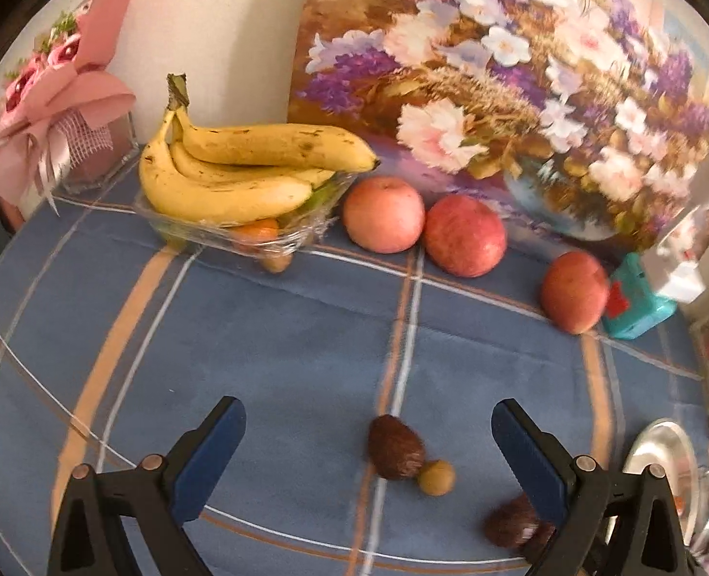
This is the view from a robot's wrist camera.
- closer to viewer the point at 297,526 vs the flower painting seen at 505,92: point at 297,526
- 3D distance between the dark round fruit seen at 394,447 and the flower painting seen at 505,92 (inches): 11.8
- real distance the tan fruit seen at 437,477 to the point at 502,204 (inches): 10.4
- the point at 502,204 z-depth (inches): 10.9
- distance from camera to the tan fruit seen at 437,477 (inches): 5.7
- the dark round fruit seen at 394,447 depth estimate (inches): 6.0
- distance between the point at 512,115 and the point at 297,526 (inches): 14.4
